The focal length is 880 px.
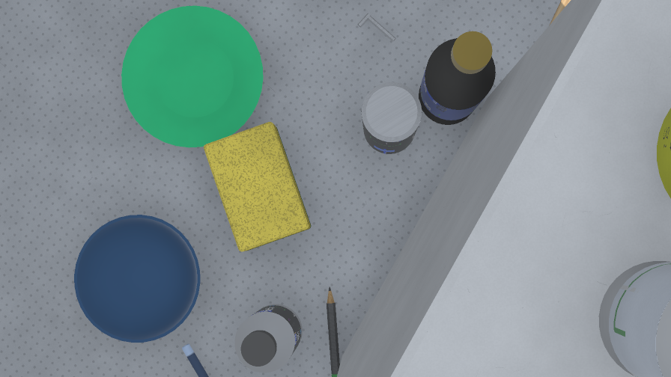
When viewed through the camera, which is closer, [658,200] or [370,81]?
[658,200]

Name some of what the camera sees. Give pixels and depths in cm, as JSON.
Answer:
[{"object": "sponge", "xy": [257, 186], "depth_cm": 86.9}, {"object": "pencil", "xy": [332, 334], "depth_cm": 88.8}, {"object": "bowl", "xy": [137, 278], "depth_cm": 90.4}, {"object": "hex key", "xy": [376, 25], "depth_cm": 90.4}]

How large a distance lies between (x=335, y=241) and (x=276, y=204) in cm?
7.7

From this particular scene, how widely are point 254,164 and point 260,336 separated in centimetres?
18.7

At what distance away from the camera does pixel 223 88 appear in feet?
2.981

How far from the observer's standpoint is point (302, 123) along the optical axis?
90.7 cm

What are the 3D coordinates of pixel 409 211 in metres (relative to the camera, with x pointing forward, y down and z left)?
(0.898, 0.023, -0.075)

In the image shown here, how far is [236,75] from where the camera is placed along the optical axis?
90.7 centimetres

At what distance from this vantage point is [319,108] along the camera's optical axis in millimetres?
907

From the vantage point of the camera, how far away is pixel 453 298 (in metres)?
0.348

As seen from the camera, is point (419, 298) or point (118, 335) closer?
point (419, 298)

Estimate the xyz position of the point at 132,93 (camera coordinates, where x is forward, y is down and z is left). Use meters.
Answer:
(0.902, -0.097, 0.209)

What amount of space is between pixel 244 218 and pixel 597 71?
55.9cm

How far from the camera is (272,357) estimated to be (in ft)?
2.499

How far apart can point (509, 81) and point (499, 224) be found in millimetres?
337

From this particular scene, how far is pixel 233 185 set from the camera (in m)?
0.870

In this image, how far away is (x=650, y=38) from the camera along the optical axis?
1.145 ft

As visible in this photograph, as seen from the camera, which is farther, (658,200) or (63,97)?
(63,97)
